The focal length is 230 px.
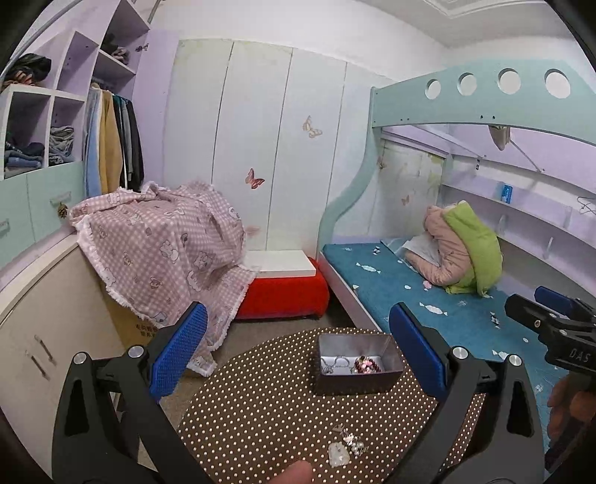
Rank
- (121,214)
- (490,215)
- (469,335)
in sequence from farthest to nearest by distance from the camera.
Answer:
(490,215), (469,335), (121,214)

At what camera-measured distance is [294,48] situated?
44.84 inches

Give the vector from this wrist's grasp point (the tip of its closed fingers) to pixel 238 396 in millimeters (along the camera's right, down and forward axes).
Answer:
(-96, 221, 168)

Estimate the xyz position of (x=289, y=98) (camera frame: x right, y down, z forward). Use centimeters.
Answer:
(-5.7, -91.5, 127.8)

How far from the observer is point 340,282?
1.328 meters

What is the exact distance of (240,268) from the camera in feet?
4.296

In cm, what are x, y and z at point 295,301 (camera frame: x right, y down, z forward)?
(-1.8, 38.9, 141.0)

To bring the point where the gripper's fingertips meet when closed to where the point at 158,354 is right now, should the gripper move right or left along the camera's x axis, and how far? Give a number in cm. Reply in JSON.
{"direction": "left", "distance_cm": 5.2}

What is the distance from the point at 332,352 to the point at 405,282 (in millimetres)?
1074

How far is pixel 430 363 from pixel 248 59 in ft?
5.362

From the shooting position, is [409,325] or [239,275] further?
[239,275]

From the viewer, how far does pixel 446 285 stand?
120.0 centimetres

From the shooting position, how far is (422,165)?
66.07 inches

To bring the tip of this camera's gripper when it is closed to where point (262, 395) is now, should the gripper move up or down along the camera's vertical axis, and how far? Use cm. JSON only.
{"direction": "down", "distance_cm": 22.1}

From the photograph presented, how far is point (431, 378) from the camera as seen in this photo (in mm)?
63

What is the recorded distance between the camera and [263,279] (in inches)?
52.25

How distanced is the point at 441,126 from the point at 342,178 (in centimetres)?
114.7

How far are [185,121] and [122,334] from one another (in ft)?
4.144

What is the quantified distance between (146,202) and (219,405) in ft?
3.006

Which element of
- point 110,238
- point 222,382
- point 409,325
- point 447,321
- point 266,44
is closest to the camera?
point 409,325

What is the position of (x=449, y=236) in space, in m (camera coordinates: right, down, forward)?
(0.950, -0.018, 1.218)

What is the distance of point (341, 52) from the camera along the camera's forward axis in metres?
1.208

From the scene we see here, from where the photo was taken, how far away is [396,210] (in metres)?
1.775

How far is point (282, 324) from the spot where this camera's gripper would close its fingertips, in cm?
142.2

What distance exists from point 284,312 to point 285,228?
1.900 ft

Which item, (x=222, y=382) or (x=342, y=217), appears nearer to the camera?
(x=222, y=382)

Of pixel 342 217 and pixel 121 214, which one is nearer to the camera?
pixel 121 214
